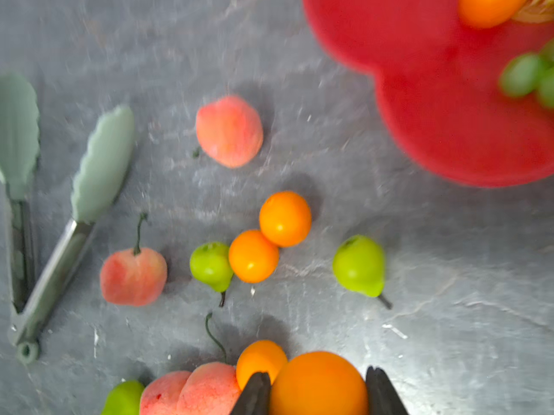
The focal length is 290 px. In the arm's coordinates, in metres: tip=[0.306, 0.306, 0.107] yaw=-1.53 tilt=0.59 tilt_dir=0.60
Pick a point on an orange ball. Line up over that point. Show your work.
Orange ball: at (317, 410)
Spot straight below the gripper: (313, 385)
Error right in the image ≈ 0.006 m
Error up in the image ≈ 0.002 m
Image right, in the arm's axes = (cos(yaw), sin(yaw)) = (cos(-1.53), sin(-1.53)) = (0.041, -0.999)
Image up, in the arm's axes = (-sin(yaw), cos(yaw)) = (0.999, 0.041)
Move = error right × image right + error up × image up = 0.006 × (0.041, -0.999) + 0.002 × (0.999, 0.041) = (0.002, -0.006) m
New position = tip + move = (0.306, 0.306) + (0.002, -0.006) = (0.308, 0.300) m
Distance to move = √(0.002² + (-0.006)²) = 0.006 m
Lined up before moving (within 0.02 m)? 0.006 < 0.02, so yes
